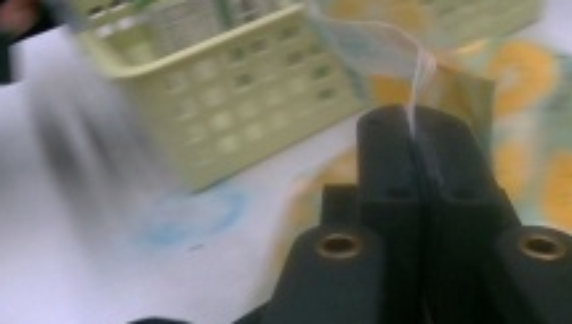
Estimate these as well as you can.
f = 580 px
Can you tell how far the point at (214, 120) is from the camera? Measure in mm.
293 millimeters

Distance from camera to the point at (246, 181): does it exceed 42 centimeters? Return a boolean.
False

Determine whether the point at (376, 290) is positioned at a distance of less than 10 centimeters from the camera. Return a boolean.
True

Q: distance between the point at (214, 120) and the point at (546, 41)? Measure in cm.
22.0 centimeters

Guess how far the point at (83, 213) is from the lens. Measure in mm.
325 millimeters

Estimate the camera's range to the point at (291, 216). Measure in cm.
28.4 centimeters

